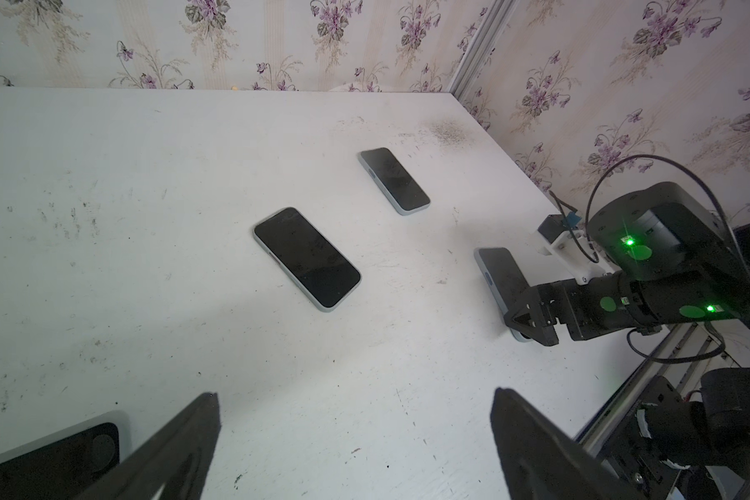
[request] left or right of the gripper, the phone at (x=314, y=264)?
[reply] Left
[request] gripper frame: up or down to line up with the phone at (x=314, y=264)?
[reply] Down
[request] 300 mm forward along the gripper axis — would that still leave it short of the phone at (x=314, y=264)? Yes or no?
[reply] No
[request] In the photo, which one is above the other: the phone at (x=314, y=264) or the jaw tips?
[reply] The phone at (x=314, y=264)
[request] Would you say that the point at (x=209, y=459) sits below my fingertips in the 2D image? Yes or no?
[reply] Yes
